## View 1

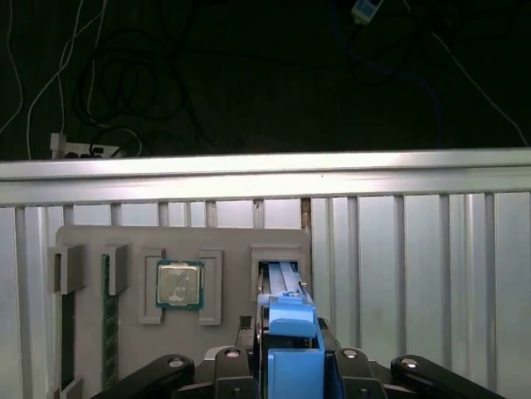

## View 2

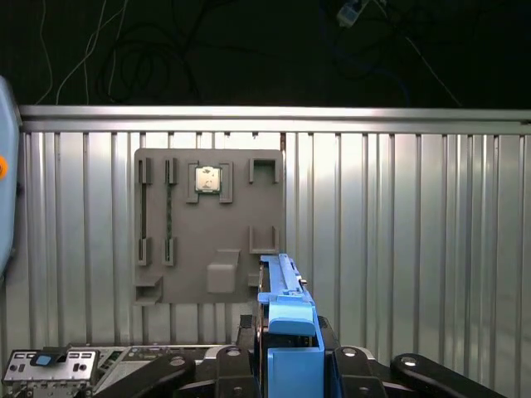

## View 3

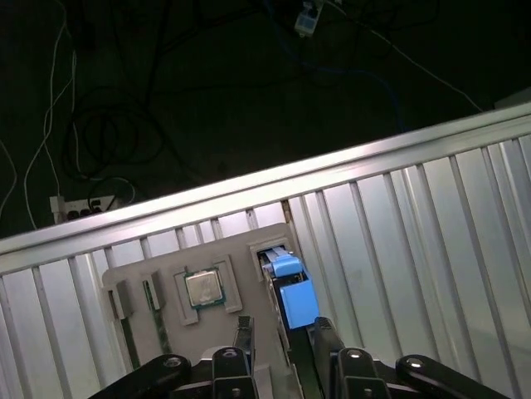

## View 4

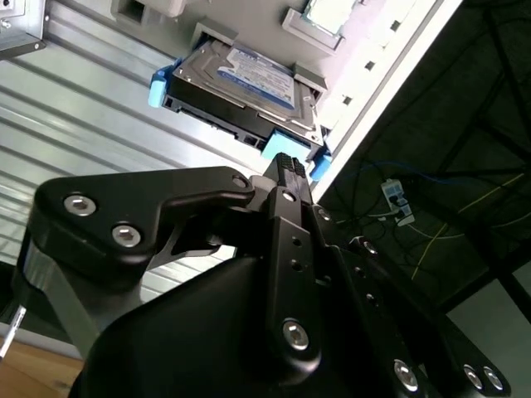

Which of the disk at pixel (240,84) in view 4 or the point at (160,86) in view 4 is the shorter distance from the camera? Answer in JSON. {"result": "point at (160,86) in view 4"}
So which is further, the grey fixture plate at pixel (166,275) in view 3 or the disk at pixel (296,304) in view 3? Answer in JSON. {"result": "grey fixture plate"}
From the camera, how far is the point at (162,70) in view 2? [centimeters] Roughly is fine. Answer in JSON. {"result_cm": 129}
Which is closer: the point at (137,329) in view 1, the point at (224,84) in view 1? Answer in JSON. {"result": "point at (137,329) in view 1"}
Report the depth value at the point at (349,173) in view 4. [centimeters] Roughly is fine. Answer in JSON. {"result_cm": 134}
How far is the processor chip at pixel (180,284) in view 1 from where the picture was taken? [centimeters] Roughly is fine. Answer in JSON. {"result_cm": 26}
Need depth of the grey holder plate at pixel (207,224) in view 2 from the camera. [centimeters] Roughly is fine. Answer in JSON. {"result_cm": 46}
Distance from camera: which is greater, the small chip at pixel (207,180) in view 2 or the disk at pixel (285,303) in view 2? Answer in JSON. {"result": "small chip"}
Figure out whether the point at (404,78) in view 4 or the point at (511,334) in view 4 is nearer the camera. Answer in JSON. {"result": "point at (404,78) in view 4"}
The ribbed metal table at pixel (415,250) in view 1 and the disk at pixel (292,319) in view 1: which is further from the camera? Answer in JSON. {"result": "ribbed metal table"}
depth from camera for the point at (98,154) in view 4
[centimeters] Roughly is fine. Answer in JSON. {"result_cm": 40}
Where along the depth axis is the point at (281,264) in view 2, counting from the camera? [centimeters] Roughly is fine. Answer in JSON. {"result_cm": 22}
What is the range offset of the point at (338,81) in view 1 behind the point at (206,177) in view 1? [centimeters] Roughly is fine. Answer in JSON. {"result_cm": 84}
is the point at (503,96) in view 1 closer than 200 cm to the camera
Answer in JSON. {"result": true}
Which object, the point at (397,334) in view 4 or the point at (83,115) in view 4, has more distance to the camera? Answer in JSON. {"result": "point at (83,115) in view 4"}
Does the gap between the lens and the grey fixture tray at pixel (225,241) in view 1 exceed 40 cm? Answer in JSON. {"result": false}
